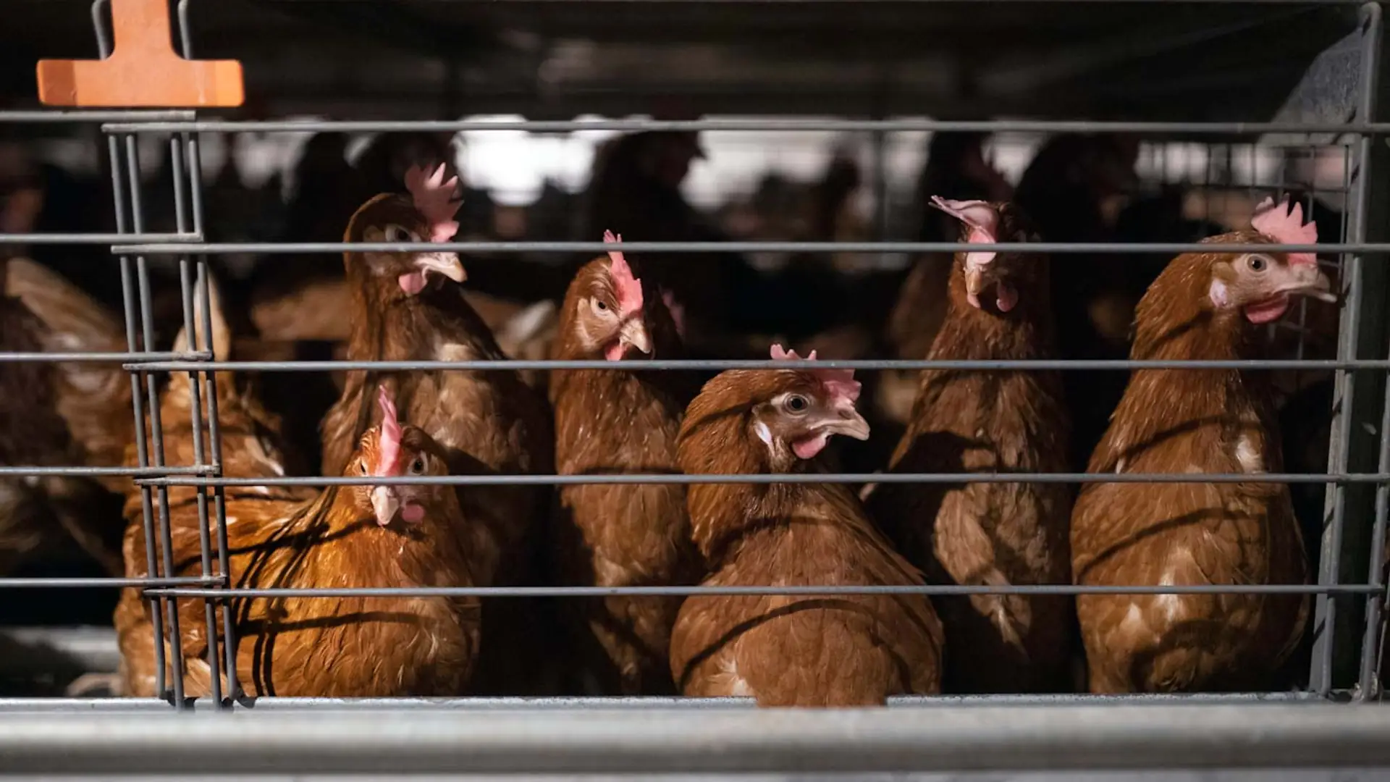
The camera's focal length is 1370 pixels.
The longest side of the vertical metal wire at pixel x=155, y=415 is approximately 41.4 cm.
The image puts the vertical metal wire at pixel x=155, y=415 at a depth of 102.4 cm.
